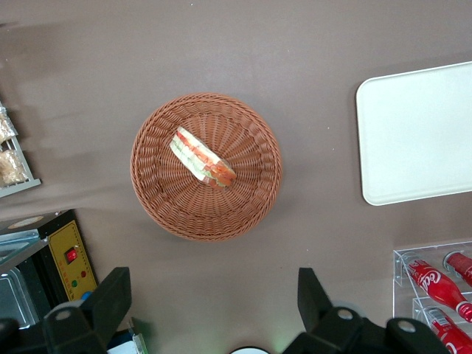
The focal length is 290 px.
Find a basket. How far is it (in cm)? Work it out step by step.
Location: (197, 212)
Opposite edges: (130, 167), (281, 167)
Size in pixels = 281 - 130 = 151 px
Physical size ≈ 28.9 cm
Depth = focal length · physical size / size in pixels = 290 · 28.9 / 151 = 55.5 cm
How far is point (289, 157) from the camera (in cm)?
59.8
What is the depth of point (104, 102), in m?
0.574
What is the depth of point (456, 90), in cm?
56.2
